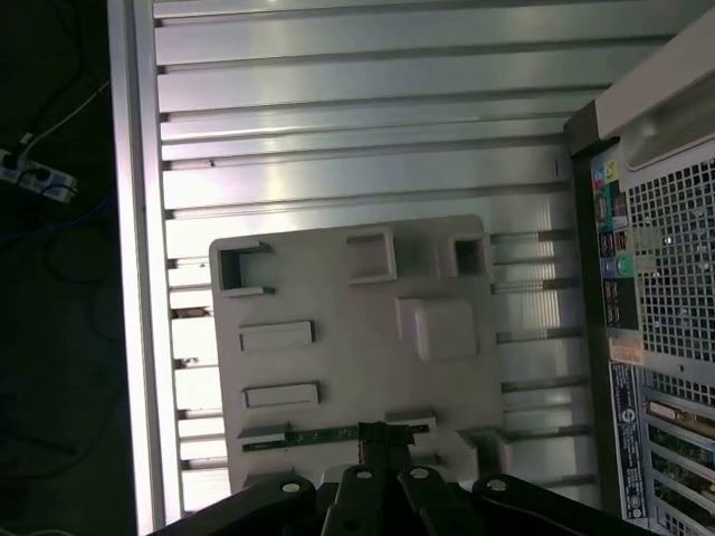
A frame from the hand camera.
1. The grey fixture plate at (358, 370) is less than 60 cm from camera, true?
yes
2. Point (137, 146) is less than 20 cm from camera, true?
no
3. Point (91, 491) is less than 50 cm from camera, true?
no
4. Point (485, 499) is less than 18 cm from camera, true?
yes
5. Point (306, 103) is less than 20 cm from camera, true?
no
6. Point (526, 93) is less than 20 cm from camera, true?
no
